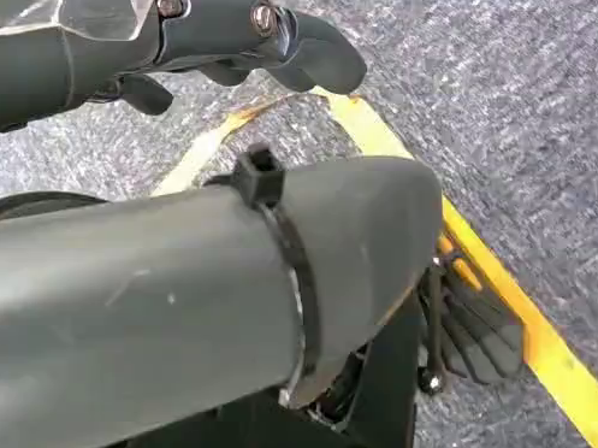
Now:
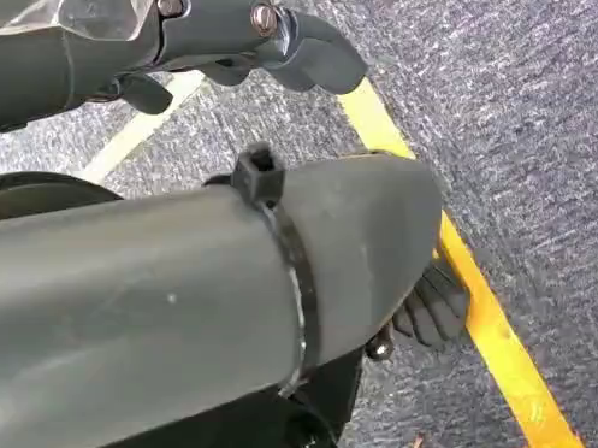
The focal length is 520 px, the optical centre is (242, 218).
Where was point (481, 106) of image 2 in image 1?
[501, 130]
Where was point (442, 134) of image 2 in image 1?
[465, 163]
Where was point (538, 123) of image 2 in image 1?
[562, 138]
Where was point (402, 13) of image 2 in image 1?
[407, 53]
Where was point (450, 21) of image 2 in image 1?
[455, 53]
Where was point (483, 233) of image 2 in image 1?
[524, 257]
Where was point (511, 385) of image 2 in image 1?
[587, 421]
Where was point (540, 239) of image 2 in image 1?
[588, 256]
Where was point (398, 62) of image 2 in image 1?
[410, 99]
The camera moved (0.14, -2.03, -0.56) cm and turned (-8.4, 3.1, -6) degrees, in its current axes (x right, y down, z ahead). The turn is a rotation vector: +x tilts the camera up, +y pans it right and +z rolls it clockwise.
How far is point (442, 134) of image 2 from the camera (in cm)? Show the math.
In image 1: (465, 163)
Lens distortion: small
Without the rotation = (465, 163) rotated by (8.4, -3.1, 6) degrees = (446, 109)
Parallax in y = 109 - 134 = -25 px
Pixels from centre = 109 - 218 = -109 px
Depth = (focal length * move down - pixels from centre * move ahead) / parallax = (520 * (-2.03) - (-109) * (-0.56)) / (-25) = (-1055.6 - 61.04) / (-25) = -1116.64 / (-25) = 44.7 cm
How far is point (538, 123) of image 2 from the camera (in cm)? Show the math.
In image 1: (562, 138)
Lens distortion: small
Without the rotation = (562, 138) rotated by (8.4, -3.1, 6) degrees = (543, 95)
Parallax in y = 95 - 123 = -28 px
Pixels from centre = 95 - 218 = -123 px
Depth = (focal length * move down - pixels from centre * move ahead) / parallax = (520 * (-2.03) - (-123) * (-0.56)) / (-28) = (-1055.6 - 68.88) / (-28) = -1124.48 / (-28) = 40.2 cm
